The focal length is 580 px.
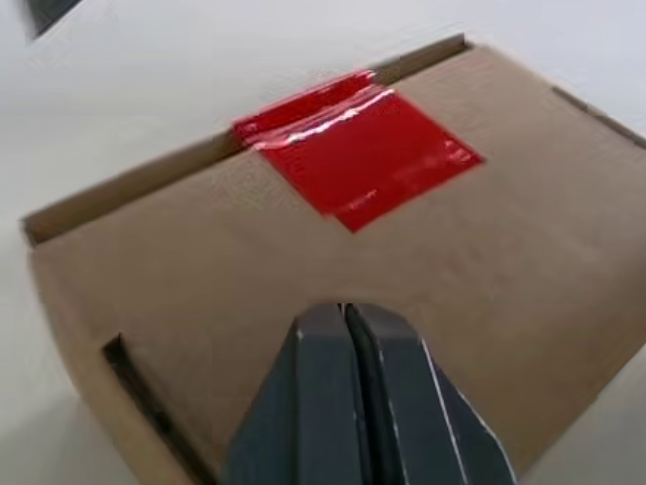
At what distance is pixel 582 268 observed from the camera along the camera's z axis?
122 millimetres

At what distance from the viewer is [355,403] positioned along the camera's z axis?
65 mm

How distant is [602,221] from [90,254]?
110 mm

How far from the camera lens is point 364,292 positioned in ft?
0.367

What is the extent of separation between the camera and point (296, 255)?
0.116 metres

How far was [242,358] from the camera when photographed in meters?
0.098

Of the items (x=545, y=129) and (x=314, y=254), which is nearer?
(x=314, y=254)

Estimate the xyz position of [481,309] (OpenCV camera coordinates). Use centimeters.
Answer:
(3.1, 1.3, 11.2)

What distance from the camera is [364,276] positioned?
0.376 ft

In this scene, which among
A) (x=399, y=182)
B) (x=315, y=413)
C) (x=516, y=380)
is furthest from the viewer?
(x=399, y=182)

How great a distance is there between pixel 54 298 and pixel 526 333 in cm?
8.9

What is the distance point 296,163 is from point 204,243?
0.032m

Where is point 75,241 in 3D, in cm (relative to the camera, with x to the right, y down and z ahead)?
(-4.9, 0.0, 11.2)

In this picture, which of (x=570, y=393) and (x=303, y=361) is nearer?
(x=303, y=361)

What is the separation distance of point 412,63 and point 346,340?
11.2cm

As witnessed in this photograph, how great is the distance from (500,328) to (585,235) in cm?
3.5

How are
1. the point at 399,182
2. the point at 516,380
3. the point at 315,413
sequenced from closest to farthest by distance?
the point at 315,413
the point at 516,380
the point at 399,182

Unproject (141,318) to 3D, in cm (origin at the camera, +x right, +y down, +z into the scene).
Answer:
(-3.2, 1.4, 10.1)

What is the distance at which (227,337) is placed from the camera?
0.100 metres

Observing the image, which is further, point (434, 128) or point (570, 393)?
point (434, 128)

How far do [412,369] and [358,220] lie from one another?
5.7cm

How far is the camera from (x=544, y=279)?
119mm

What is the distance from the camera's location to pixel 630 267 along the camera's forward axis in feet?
0.407
